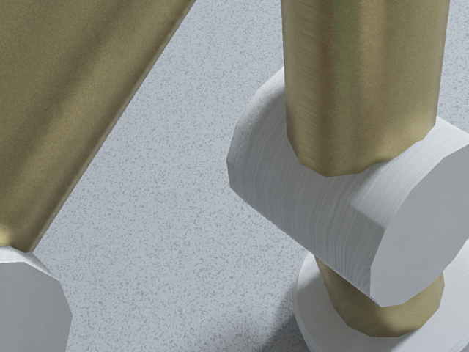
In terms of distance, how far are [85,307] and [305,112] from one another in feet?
1.102

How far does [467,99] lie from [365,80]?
1.125 ft

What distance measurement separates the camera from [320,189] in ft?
1.410

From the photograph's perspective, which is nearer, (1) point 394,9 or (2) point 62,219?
(1) point 394,9

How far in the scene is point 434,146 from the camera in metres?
0.415

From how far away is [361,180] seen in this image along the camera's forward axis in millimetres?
417

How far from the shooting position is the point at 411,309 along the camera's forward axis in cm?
53.1

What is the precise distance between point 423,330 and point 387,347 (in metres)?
0.027

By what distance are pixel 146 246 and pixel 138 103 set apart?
0.161m

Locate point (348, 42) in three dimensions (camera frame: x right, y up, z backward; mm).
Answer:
(50, 58, -366)

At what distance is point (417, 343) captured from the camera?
548 millimetres

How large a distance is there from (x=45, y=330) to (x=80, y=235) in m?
0.389

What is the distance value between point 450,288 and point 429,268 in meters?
0.107

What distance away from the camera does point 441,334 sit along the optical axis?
54.7cm

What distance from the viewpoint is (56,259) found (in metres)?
0.710

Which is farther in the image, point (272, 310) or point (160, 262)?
point (160, 262)

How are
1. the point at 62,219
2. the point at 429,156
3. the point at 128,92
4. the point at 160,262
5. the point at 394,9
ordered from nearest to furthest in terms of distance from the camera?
the point at 128,92
the point at 394,9
the point at 429,156
the point at 160,262
the point at 62,219

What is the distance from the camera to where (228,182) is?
0.709 metres

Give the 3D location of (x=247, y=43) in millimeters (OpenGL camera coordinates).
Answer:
(12, 125, -798)

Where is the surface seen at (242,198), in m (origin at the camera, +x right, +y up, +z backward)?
(0.005, -0.013, -0.494)

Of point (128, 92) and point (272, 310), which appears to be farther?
point (272, 310)

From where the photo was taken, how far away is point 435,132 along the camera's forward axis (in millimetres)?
425

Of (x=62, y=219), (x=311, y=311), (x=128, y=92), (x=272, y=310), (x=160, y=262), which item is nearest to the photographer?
(x=128, y=92)
